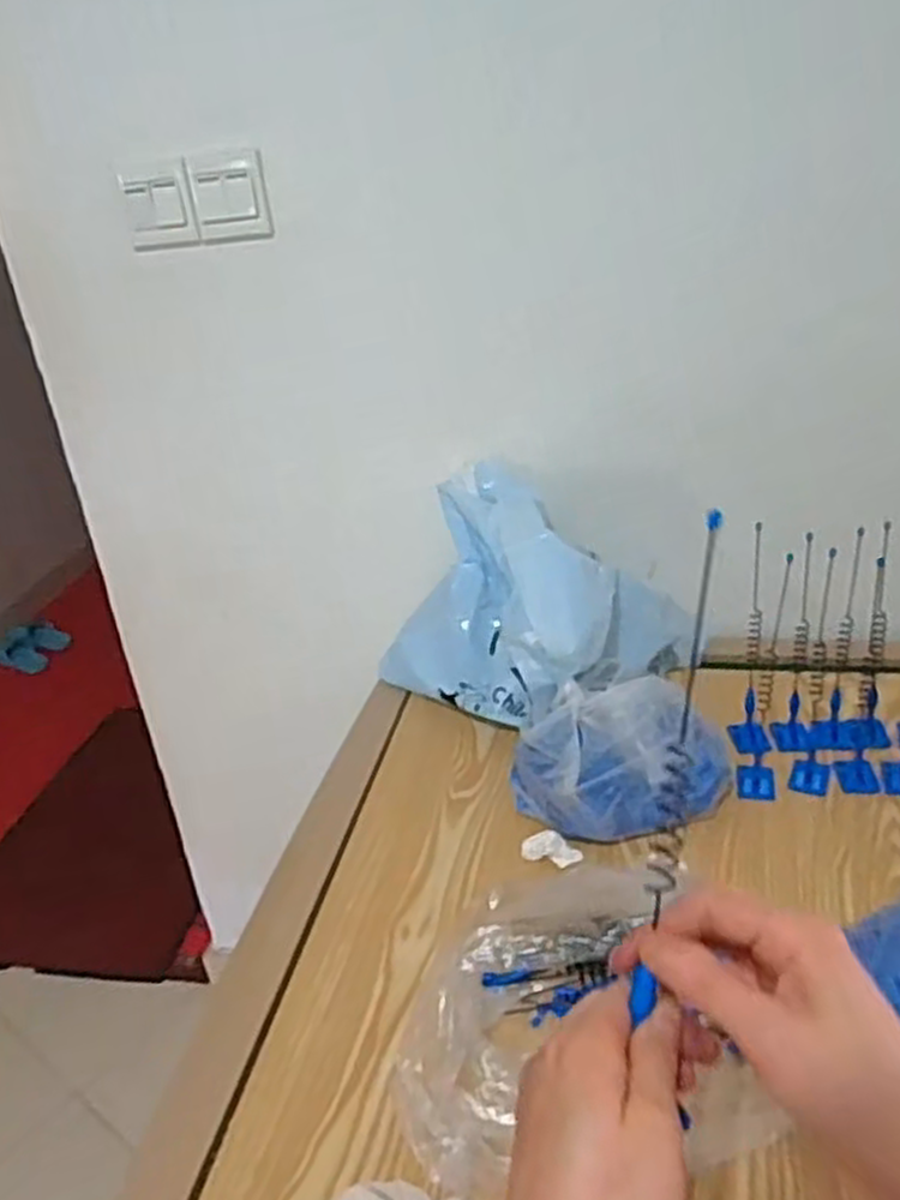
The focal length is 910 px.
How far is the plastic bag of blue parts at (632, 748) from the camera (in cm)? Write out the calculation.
Edge pixels: (511, 770), (732, 770)
Real size ≈ 20.3 cm
Apparent size = 732 − 511 = 221 px
Distance from the camera = focal length × real size ÷ apparent size = 910 × 20.3 ÷ 221 = 83.6 cm
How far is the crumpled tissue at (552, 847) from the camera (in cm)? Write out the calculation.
Edge pixels: (522, 842), (583, 857)
Real size ≈ 5.5 cm
Apparent size = √((583 − 522)² + (857 − 842)²) = 63 px
Distance from the camera = focal length × real size ÷ apparent size = 910 × 5.5 ÷ 63 = 79.4 cm
